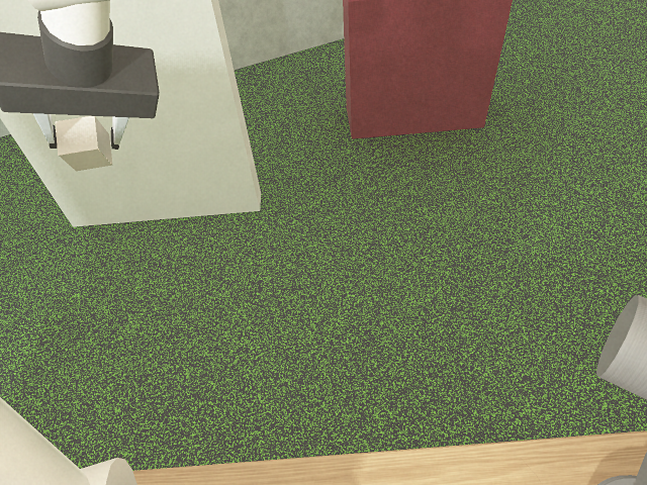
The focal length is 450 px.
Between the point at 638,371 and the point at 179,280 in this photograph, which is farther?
the point at 179,280

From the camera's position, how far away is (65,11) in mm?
358

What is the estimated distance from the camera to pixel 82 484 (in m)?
0.31

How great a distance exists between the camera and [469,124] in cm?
236.7

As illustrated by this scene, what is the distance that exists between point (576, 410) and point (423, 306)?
1.845 ft

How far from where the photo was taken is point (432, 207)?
6.545 ft

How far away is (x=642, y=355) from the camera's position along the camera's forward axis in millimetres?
414

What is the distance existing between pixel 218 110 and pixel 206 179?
13.29 inches

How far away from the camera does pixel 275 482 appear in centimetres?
49.1

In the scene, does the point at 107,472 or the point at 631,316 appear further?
the point at 631,316

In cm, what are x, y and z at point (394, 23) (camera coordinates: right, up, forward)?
(31.3, 96.2, 197.2)

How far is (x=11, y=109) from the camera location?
44.7 centimetres

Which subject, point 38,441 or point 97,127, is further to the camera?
point 97,127

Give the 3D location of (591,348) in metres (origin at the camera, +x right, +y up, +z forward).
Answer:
(0.888, -0.349, 1.484)

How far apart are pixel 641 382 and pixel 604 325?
1.31 metres

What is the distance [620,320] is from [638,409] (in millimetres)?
1138

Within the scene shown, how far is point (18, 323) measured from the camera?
1710mm
